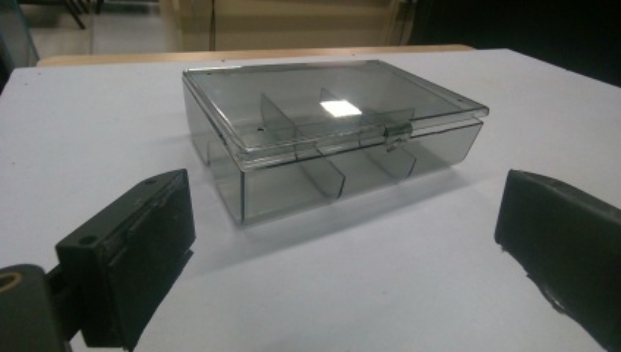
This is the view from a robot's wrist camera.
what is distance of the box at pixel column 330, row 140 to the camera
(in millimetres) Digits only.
171
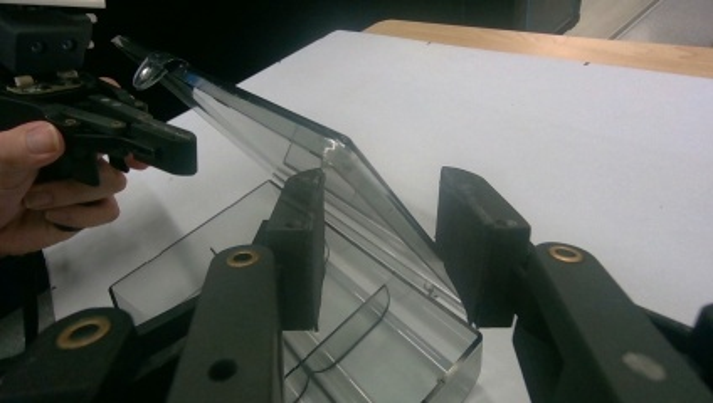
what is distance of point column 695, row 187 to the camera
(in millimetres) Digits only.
229
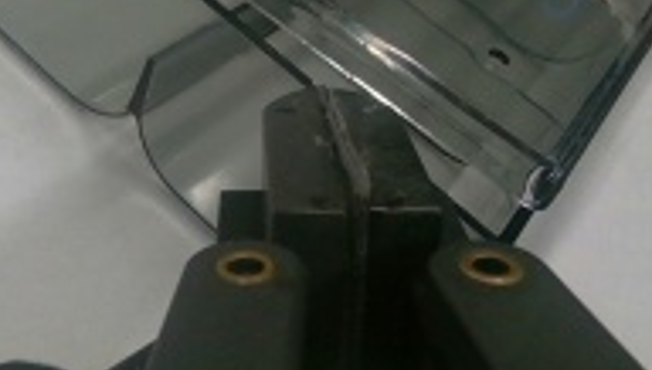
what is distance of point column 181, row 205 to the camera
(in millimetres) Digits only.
137
